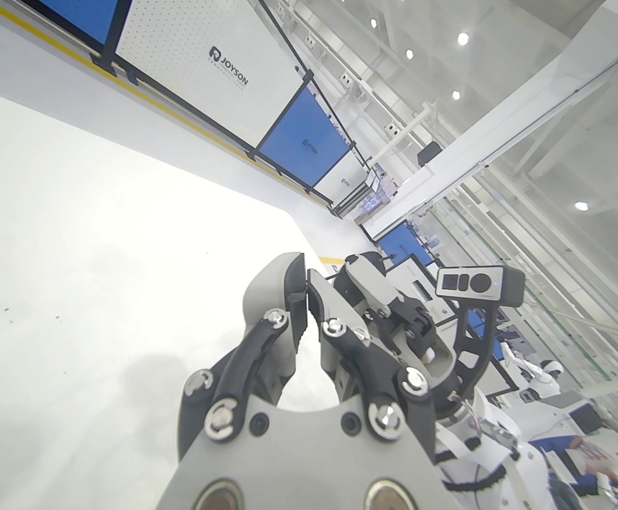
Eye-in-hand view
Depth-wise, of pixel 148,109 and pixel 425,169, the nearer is pixel 148,109.
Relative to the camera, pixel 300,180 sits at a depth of 301cm.
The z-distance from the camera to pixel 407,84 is 427cm.
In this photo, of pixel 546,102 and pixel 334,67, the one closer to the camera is pixel 546,102.
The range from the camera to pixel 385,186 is 378cm.
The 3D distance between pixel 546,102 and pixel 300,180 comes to 275cm.
